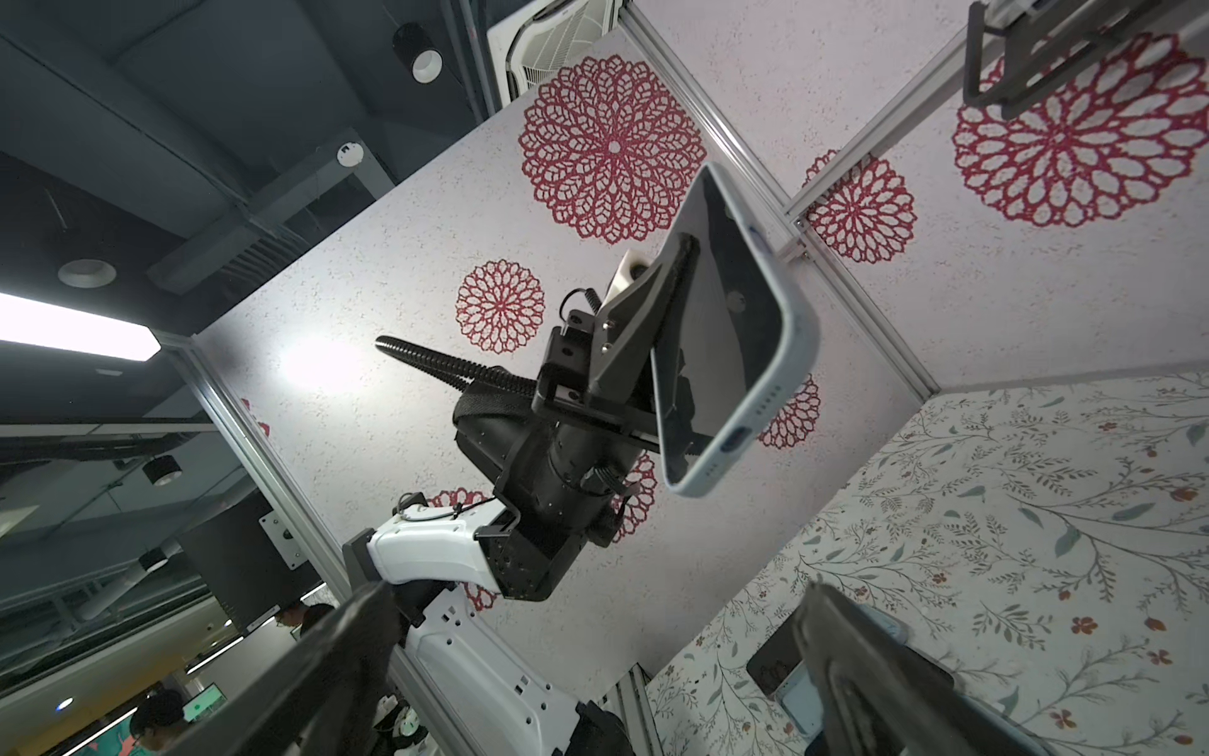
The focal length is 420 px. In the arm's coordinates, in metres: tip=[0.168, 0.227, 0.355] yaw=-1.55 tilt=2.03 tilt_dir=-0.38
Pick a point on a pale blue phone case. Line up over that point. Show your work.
Pale blue phone case: pixel (795, 366)
Going straight down, the gripper lands: below the image
Error right in the image: about 0.071 m
Error up in the image: about 0.004 m
Image right, in the arm's axes = (cos(yaw), sin(yaw)) = (cos(-1.55), sin(-1.55)) = (0.021, -1.000)
Image up, in the arm's axes = (-sin(yaw), cos(yaw)) = (1.000, 0.021)
Move = error right * image right + error up * image up = 0.071 * (0.021, -1.000) + 0.004 * (1.000, 0.021) = (0.005, -0.071) m
New position = tip + move = (0.168, 0.227) + (0.005, -0.071) = (0.173, 0.156) m
Distance to move = sqrt(0.005^2 + (-0.071)^2) = 0.071 m
Lined up before moving (within 0.02 m)? 0.071 >= 0.02, so no
